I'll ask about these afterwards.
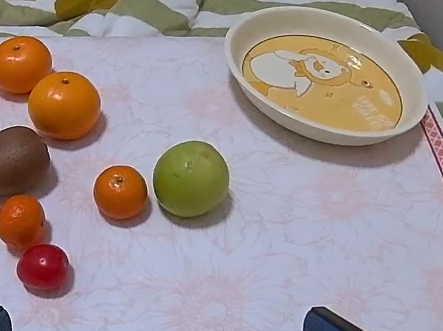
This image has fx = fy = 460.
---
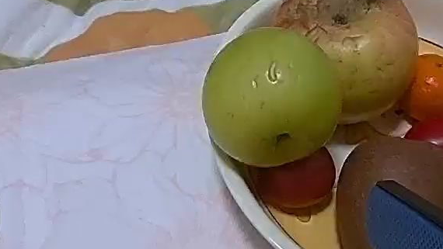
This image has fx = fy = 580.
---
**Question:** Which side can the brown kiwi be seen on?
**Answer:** right

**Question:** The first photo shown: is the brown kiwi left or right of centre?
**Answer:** left

